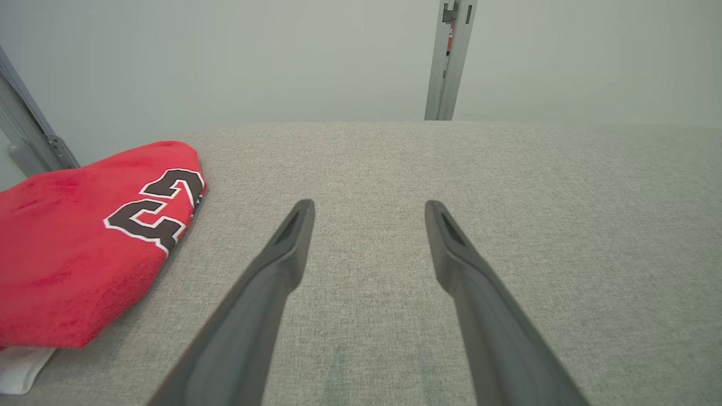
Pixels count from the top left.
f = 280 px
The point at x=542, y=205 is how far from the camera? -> 0.244 m.
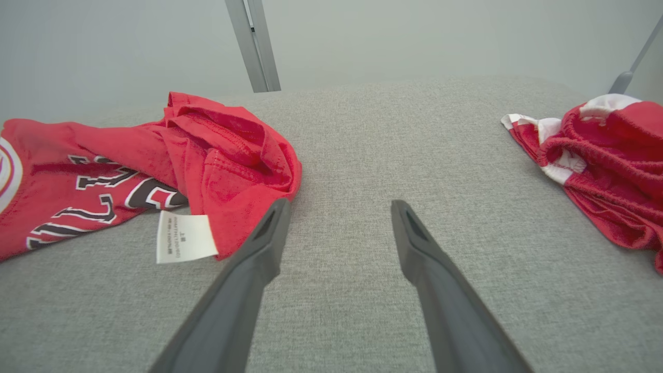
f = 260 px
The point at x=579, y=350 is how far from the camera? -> 0.118 m.
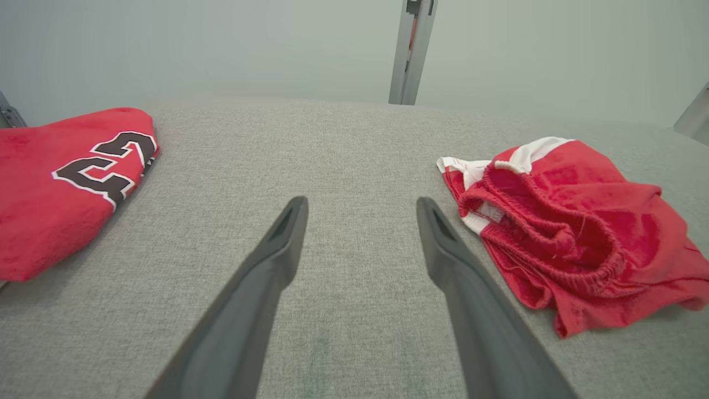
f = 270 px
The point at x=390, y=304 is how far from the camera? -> 0.169 m.
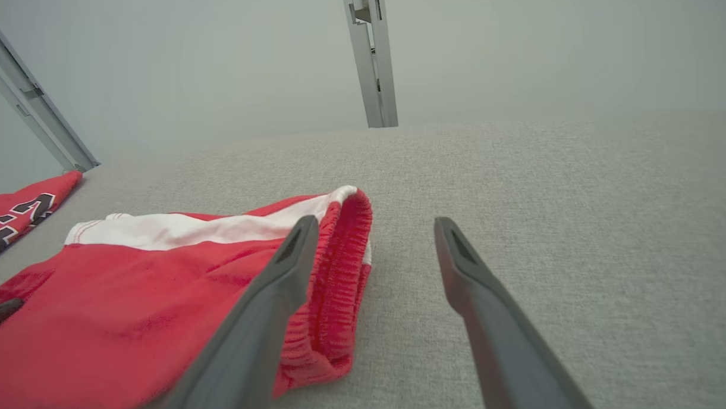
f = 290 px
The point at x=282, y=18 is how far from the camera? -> 0.604 m.
